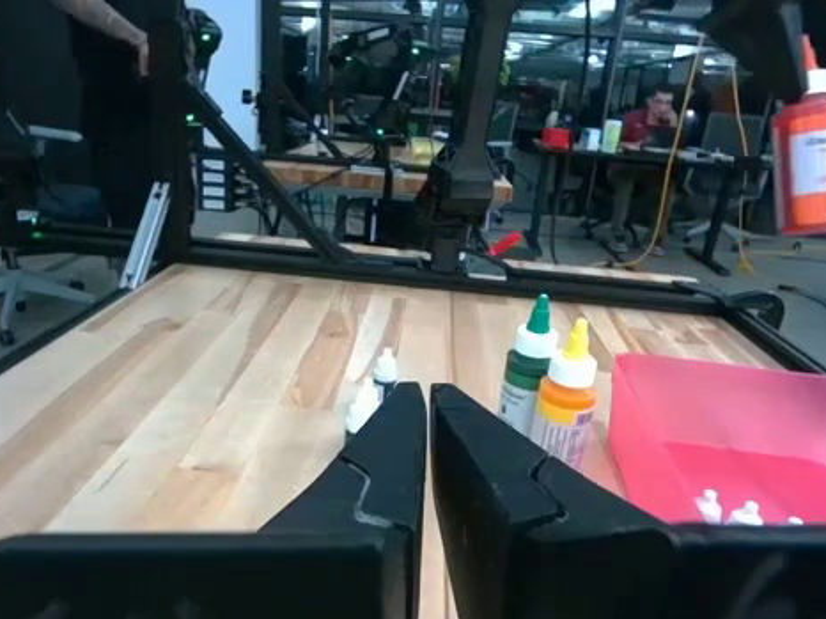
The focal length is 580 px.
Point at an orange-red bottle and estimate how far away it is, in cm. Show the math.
Position in the image: (807, 125)
Edges: (805, 38), (813, 233)
Apparent size = sqrt((813 - 805)^2 + (233 - 38)^2) = 195 px
Real size: about 12.0 cm
Depth = focal length * real size / apparent size = 580 * 12.0 / 195 = 35.7 cm
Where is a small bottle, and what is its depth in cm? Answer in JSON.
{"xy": [387, 362], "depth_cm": 45.5}
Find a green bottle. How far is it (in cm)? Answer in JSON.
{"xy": [536, 337], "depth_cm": 38.0}
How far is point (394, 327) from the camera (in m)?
0.627
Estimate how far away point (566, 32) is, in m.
3.959
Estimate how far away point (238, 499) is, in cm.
35.1
